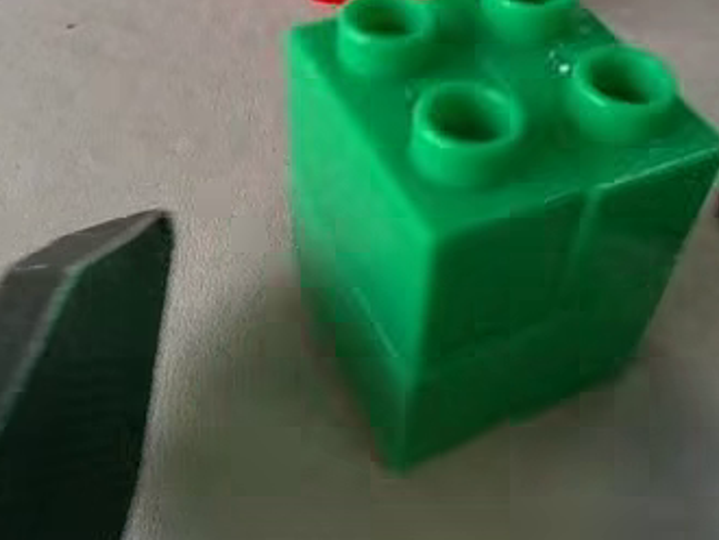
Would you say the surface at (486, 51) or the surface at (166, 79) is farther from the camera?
surface at (166, 79)
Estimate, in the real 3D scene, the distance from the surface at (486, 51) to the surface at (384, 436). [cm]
4.2
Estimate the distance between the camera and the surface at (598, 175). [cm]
7.4
